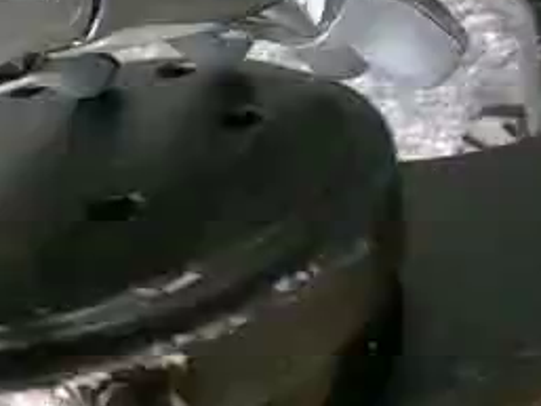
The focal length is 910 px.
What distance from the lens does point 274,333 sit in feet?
0.464

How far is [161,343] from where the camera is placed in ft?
0.437

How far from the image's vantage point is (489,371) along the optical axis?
0.566ft

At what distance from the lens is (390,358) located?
0.566 feet

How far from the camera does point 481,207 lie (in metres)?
0.224

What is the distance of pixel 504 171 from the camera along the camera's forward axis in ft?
0.785

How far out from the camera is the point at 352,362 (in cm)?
16.0

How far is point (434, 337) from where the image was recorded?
0.182 m
